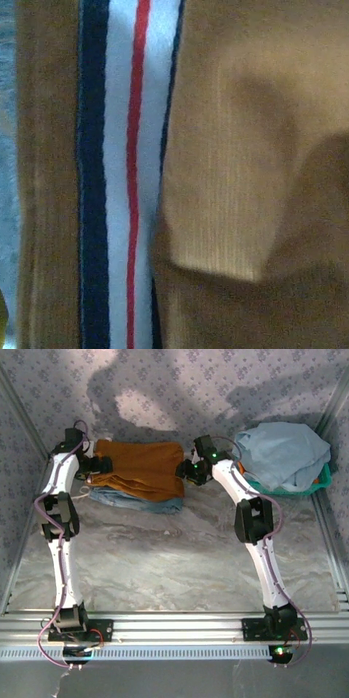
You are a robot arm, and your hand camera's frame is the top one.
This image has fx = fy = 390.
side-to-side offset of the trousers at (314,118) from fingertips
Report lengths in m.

0.027m right.

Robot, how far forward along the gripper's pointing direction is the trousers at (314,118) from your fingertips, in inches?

About 0.6in.

